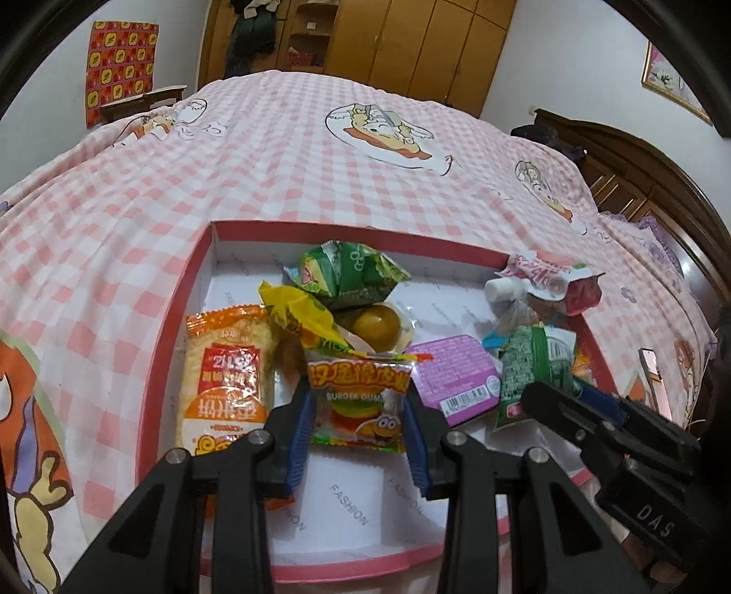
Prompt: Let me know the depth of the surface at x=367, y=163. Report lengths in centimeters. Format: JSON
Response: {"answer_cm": 36.7}

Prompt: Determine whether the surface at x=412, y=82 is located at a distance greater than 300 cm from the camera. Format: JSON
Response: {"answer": false}

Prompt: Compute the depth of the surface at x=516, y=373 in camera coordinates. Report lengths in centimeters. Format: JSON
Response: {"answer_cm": 12.4}

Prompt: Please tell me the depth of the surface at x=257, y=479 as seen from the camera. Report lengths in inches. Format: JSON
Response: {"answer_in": 2.5}

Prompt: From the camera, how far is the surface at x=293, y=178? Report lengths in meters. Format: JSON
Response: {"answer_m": 0.265}

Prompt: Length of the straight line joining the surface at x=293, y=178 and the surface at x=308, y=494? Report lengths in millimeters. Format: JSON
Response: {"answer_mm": 277}

